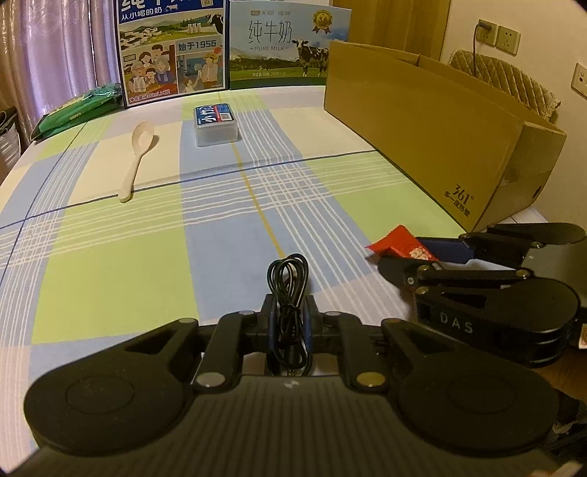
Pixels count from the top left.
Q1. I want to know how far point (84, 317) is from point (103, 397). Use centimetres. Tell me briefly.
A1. Estimated: 15.7 centimeters.

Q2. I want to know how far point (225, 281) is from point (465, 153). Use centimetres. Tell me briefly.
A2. Estimated: 24.4 centimeters.

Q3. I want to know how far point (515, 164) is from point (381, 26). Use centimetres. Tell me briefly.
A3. Estimated: 72.6 centimeters.

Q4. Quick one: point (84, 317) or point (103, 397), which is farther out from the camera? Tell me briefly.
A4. Point (84, 317), it's more distant.

